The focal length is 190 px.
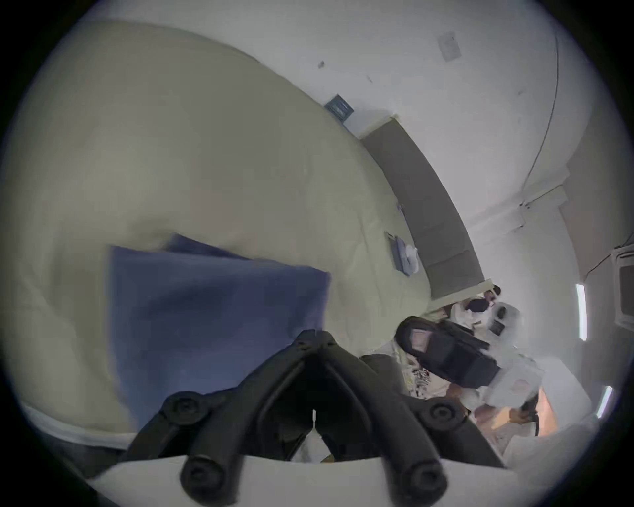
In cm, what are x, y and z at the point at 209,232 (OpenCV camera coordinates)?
(-11.0, -2.3, 17.0)

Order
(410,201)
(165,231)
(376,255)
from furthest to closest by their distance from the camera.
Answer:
(410,201) → (376,255) → (165,231)

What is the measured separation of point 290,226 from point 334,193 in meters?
0.210

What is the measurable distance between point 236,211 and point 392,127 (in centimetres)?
124.0

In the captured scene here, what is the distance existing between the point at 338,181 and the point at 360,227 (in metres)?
0.139

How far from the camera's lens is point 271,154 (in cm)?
29.9

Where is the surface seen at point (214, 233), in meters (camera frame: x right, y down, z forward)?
(-0.107, -0.022, 0.174)

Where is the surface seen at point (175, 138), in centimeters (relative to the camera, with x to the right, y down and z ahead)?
(-17.6, -14.4, 15.9)

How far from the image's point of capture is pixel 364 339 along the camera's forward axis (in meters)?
0.322

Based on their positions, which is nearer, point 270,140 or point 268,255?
point 268,255

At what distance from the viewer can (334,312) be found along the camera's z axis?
28.5cm

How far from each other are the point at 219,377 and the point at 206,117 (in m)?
0.341

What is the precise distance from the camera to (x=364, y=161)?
81.9cm

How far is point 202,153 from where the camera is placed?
0.188m

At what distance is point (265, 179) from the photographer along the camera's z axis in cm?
26.5

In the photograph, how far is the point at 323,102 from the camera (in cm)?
87.7

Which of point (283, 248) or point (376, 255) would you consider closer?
point (283, 248)

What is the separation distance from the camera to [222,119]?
230 mm

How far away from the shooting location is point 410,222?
854 mm

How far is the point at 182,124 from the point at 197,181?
104 millimetres

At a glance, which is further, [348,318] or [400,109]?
[400,109]

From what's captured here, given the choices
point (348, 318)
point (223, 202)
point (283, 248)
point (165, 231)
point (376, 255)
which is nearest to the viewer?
point (165, 231)

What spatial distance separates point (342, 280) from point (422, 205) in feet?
2.464
